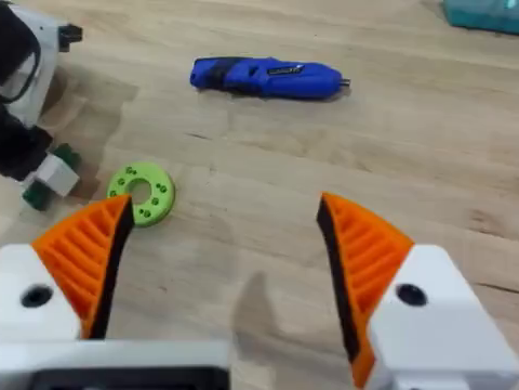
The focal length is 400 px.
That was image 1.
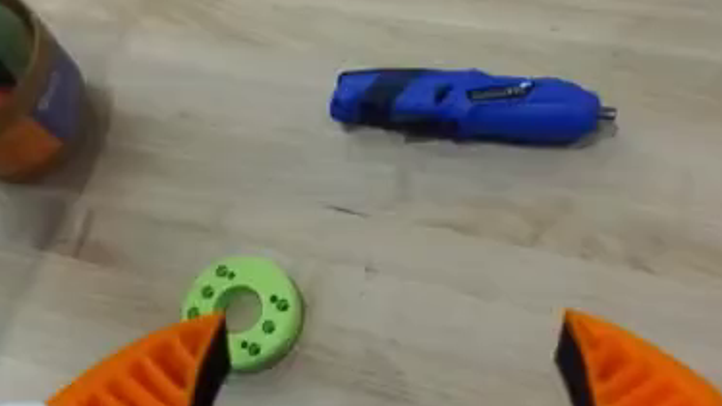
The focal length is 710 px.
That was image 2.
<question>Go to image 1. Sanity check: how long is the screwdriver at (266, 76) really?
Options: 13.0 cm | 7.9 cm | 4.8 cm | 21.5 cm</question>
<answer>21.5 cm</answer>
